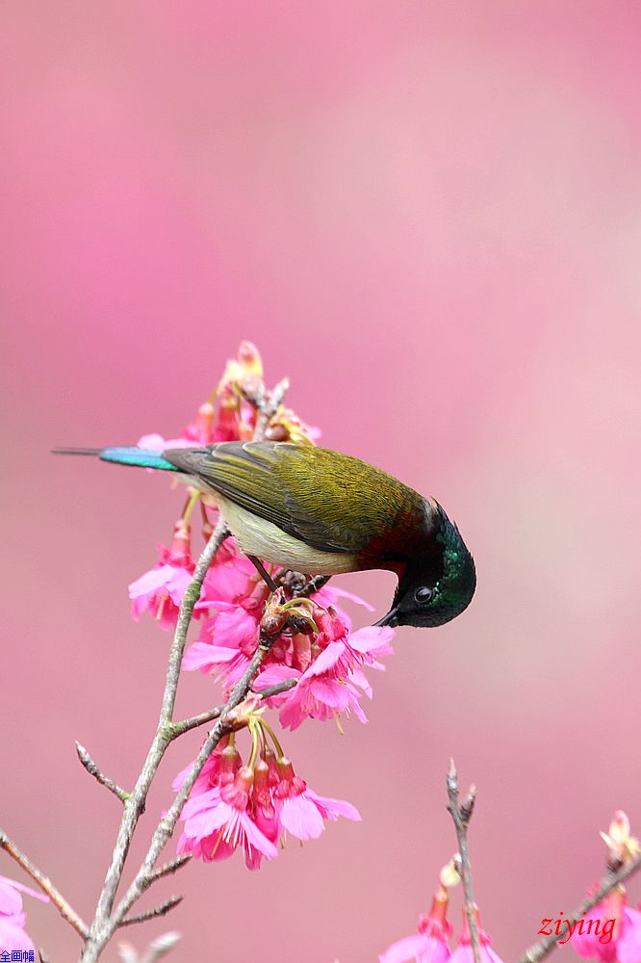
What's the minimum gripper opening that fits around the bird located at (326, 519) (cm)? Format: JSON
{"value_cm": 3.0}
What would a ruler say the bird located at (326, 519) is, lengthwise (cm)? Format: JSON
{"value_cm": 10.6}
I want to know how far the bird located at (326, 519) is from the thin twig located at (158, 743). In cm, please. Format: JSON
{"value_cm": 10.1}
real length of the pink flower cluster located at (237, 638) (cm)? Format: JSON
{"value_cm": 10.2}
If I'm looking through this camera, how far away is the thin twig located at (158, 743) (cm)? Format: JSON
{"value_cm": 28.5}
How far is the bird located at (326, 519) from me, looking through this camera (cm)? Format: JSON
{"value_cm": 37.3}
